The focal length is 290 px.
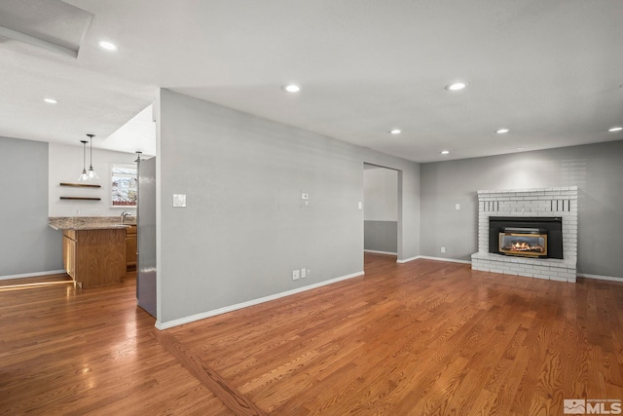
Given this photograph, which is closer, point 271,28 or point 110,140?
point 271,28

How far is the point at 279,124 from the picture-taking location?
13.2 feet

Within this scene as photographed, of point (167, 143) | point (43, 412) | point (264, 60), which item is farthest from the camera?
point (167, 143)

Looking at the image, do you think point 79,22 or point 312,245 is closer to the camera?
point 79,22

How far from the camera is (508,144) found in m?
5.27

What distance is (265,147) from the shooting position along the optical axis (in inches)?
151

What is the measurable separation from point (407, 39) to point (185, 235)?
2711 mm

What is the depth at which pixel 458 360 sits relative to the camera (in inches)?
92.1

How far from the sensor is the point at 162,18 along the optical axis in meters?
1.83

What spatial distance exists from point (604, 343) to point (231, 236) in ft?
12.4

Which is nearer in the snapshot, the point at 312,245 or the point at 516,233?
the point at 312,245

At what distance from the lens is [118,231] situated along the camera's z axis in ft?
16.1

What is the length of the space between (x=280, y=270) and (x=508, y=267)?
448 cm

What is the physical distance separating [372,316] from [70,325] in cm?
322

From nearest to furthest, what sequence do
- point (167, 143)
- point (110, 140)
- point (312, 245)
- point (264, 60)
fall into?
point (264, 60), point (167, 143), point (312, 245), point (110, 140)

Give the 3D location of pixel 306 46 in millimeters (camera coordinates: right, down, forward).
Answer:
(-40, -1193, 2150)

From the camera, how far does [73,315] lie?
3346 mm

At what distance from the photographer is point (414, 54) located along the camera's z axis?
88.9 inches

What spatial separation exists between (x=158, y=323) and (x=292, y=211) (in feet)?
6.87

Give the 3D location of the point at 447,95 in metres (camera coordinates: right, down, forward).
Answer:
(1.44, -1.19, 3.10)

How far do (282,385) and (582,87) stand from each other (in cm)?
380

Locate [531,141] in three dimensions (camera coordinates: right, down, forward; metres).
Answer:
(3.79, -1.14, 5.03)

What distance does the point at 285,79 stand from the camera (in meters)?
2.71
